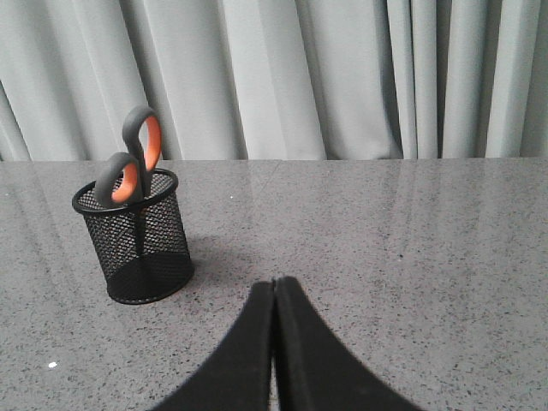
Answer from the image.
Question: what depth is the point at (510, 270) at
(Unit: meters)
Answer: The camera is 0.364m from the point at (510, 270).

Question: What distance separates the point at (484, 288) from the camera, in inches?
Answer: Looks like 13.6in.

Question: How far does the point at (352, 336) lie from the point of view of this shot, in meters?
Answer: Around 0.314m.

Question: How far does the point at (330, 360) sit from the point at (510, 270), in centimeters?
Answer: Around 34.8cm.

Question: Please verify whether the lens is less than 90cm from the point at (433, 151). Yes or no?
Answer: Yes

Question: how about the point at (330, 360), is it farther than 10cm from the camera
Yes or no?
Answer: No

